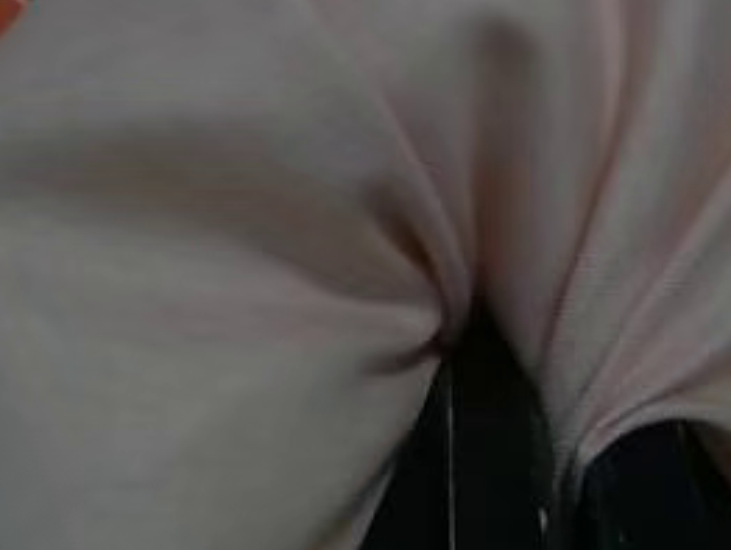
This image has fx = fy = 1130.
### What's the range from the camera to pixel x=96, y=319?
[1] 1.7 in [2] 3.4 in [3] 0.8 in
[2]

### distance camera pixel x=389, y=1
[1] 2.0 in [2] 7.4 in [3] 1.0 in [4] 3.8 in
[4]

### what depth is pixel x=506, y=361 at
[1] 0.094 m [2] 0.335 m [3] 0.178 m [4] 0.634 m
[1]

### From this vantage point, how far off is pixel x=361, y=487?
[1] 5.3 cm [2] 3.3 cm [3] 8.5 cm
[3]

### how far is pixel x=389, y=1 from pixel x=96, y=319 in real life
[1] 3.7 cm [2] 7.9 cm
[1]

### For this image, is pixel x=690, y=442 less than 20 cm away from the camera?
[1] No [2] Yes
[2]

